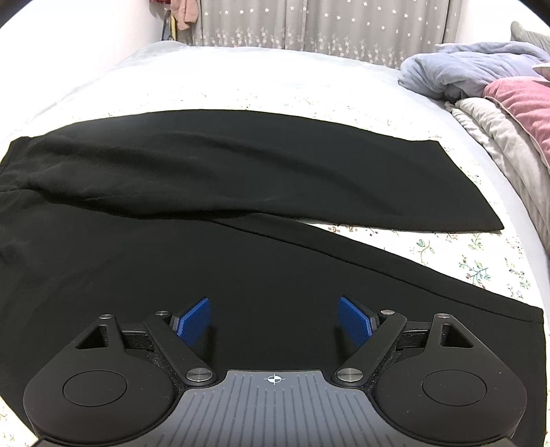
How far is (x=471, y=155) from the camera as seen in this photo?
0.370 metres

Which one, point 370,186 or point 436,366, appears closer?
point 436,366

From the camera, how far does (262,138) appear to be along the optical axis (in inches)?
11.81

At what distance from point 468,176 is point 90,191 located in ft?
1.681

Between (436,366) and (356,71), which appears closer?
(436,366)

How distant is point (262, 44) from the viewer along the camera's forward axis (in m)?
1.624

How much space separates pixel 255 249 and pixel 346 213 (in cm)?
9.1

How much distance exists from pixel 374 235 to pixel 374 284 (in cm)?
5.2

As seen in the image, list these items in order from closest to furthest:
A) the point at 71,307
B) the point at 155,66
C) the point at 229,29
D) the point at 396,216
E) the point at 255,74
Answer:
the point at 71,307, the point at 396,216, the point at 255,74, the point at 155,66, the point at 229,29

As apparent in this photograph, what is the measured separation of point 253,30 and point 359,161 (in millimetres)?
2038

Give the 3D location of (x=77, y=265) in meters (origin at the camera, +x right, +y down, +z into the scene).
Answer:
(-0.164, 0.021, 0.164)

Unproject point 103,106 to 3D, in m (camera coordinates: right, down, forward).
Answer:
(-0.374, -0.286, 0.405)

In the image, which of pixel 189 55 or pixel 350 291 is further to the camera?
pixel 189 55

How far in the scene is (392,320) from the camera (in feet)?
0.277

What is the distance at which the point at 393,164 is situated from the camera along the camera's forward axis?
0.968 ft

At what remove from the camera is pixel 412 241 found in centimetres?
21.4

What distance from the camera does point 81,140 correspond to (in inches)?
11.68

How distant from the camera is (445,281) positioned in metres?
0.181

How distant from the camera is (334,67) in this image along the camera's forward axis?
0.726 metres

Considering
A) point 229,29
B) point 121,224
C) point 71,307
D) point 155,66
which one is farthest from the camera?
point 229,29

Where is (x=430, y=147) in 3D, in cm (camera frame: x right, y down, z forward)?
(25.4, -15.2, 35.2)

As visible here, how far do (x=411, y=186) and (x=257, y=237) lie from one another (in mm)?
194

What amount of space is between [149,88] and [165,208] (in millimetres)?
451
